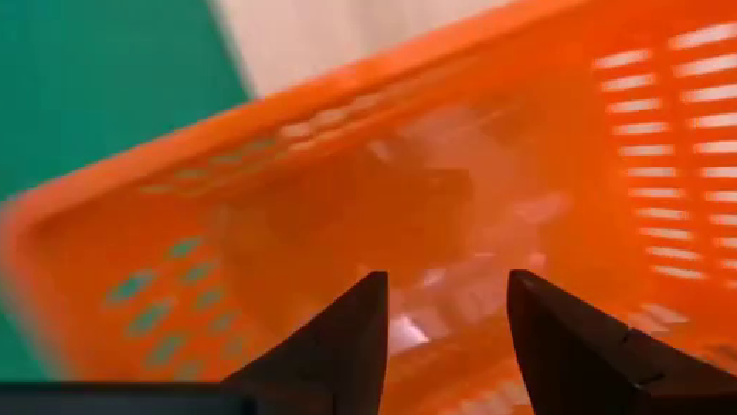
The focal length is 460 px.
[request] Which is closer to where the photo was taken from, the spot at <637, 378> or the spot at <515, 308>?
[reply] The spot at <637, 378>.
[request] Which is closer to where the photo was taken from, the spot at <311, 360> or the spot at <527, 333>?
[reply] The spot at <311, 360>.
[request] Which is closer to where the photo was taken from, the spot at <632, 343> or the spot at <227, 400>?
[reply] The spot at <227, 400>.
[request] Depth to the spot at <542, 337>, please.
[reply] 8.3 centimeters.
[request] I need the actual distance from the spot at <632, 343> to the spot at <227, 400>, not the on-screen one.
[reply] 5.9 centimeters.
